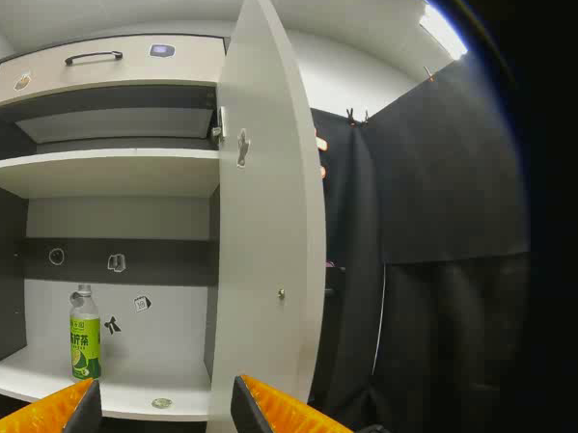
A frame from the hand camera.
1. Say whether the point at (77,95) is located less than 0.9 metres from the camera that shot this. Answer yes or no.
Yes.
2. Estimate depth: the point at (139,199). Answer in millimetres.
Somewhere near 600 millimetres.
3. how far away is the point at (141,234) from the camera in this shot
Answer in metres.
Around 0.584 metres.
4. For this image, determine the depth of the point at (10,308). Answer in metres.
0.354 metres, roughly.
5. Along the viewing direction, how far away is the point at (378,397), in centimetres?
I'd say 104.1 centimetres.
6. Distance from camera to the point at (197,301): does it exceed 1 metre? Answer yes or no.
No.
